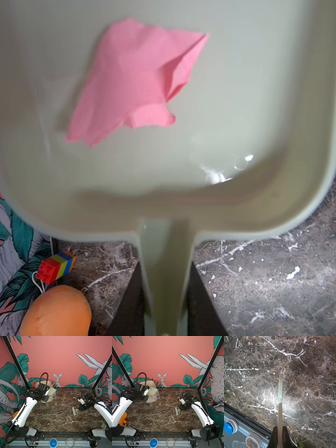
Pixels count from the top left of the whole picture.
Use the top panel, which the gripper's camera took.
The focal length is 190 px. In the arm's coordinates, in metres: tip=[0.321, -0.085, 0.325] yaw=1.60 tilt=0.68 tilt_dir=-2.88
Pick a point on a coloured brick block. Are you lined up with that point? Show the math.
Coloured brick block: at (56, 266)
Going straight down, the gripper lands at: (190, 218)
Offset right in the picture: about -0.268 m
Offset up in the picture: about -0.085 m
Picture right, in the arm's axes = (cos(yaw), sin(yaw)) = (cos(1.60), sin(1.60)) = (-0.029, 1.000)
Picture up, in the arm's axes = (-sin(yaw), cos(yaw)) = (-1.000, -0.029)
Move = offset right * picture right + offset up * picture up = -0.268 * (-0.029, 1.000) + (-0.085) * (-1.000, -0.029) = (0.093, -0.266) m
Target = tip + move = (0.321, -0.085) + (0.093, -0.266) = (0.414, -0.351) m
Distance to move = sqrt(0.093^2 + (-0.266)^2) = 0.282 m
Lined up (within 0.02 m)? 0.282 >= 0.02, so no
